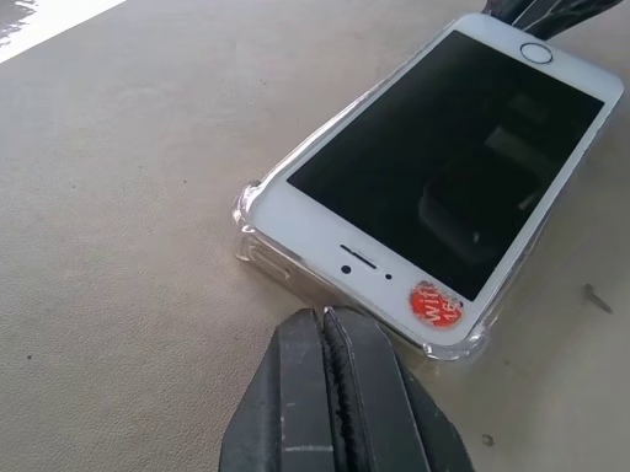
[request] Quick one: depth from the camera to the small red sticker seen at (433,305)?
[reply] 10 centimeters
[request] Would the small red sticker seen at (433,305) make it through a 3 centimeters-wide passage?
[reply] yes
